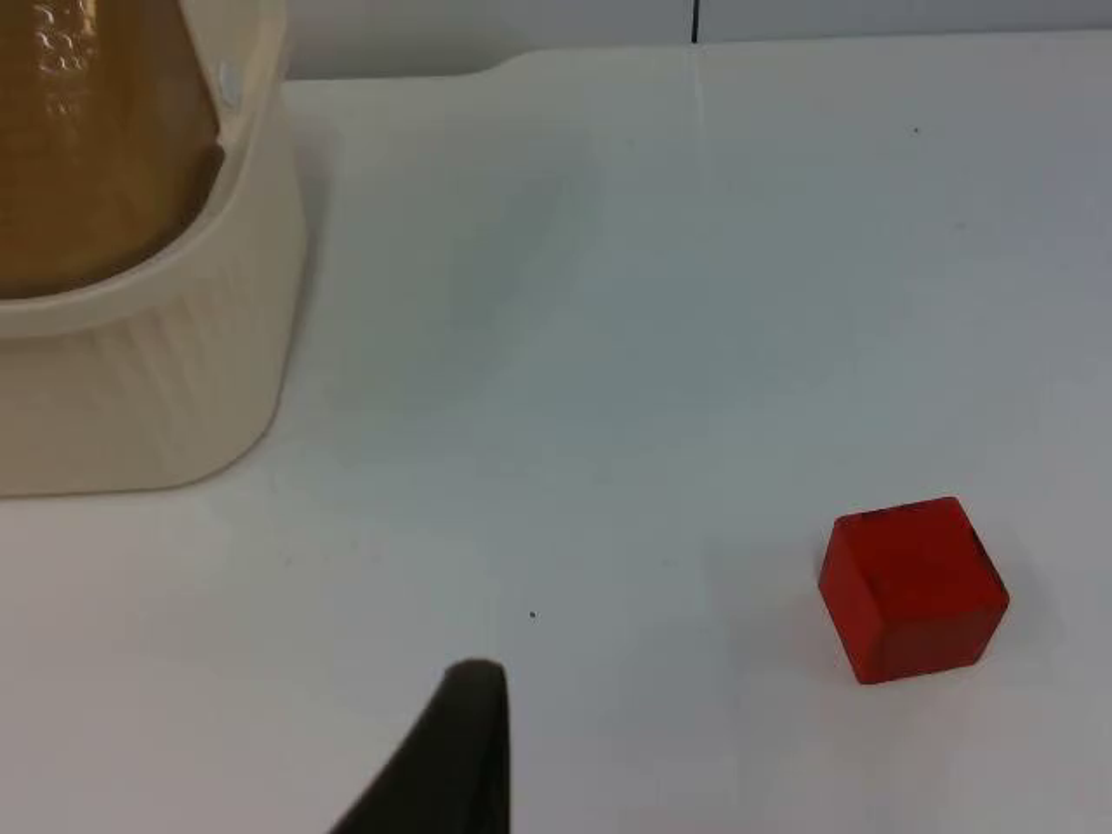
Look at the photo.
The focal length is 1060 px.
1. Jaw opening for the red block?
0.067 m
